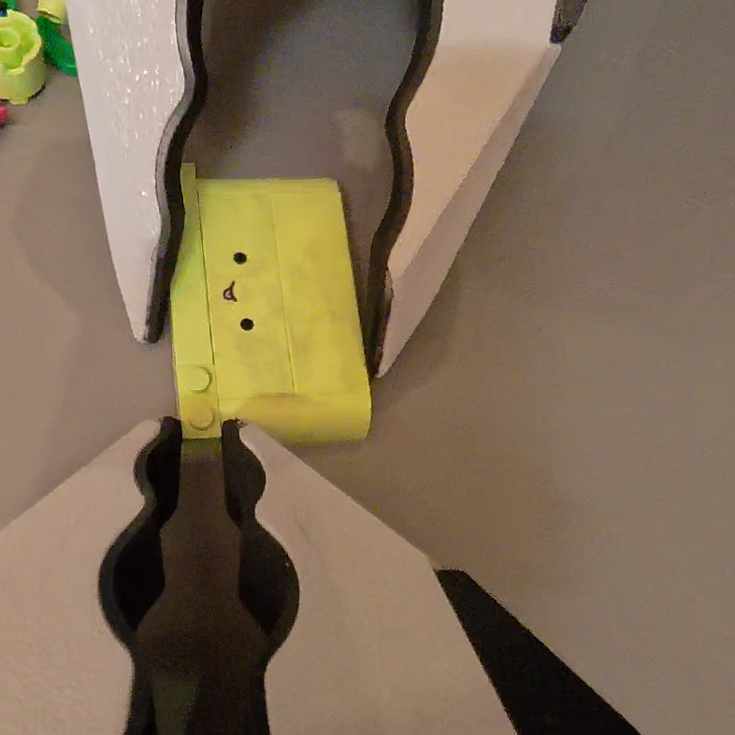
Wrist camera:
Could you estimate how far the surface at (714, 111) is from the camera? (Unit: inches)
9.4 in
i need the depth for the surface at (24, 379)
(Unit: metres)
0.150 m
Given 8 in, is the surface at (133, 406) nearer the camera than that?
yes
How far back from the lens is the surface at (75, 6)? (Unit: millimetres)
133 mm
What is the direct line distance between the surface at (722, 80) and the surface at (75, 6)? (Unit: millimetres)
179 mm
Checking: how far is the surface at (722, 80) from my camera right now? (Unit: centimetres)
24.4 cm
